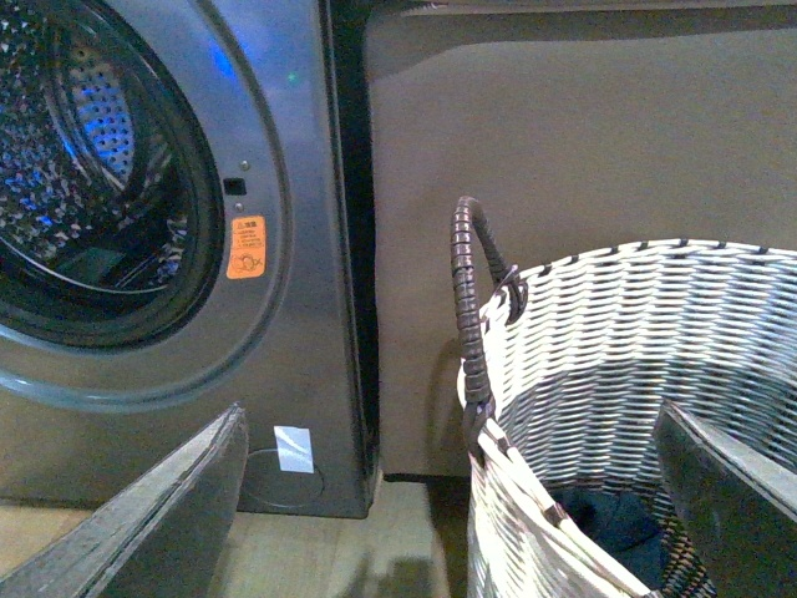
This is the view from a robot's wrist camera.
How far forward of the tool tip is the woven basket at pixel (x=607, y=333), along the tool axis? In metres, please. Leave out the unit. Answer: 0.316
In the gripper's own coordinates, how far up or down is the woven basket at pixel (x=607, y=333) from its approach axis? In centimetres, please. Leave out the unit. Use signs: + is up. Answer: -18.7
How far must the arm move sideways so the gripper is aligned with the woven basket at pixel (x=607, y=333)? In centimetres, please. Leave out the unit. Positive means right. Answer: +18.7
